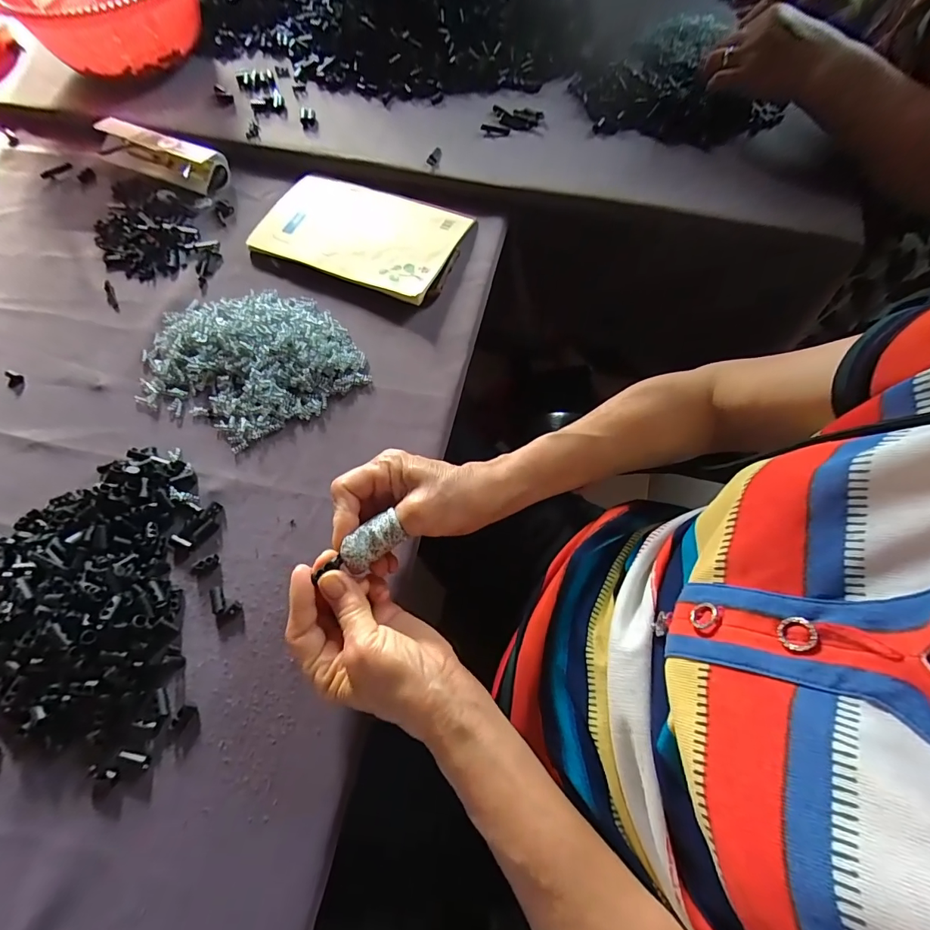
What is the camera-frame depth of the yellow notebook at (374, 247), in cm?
46.7
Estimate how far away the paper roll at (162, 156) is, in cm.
50.7
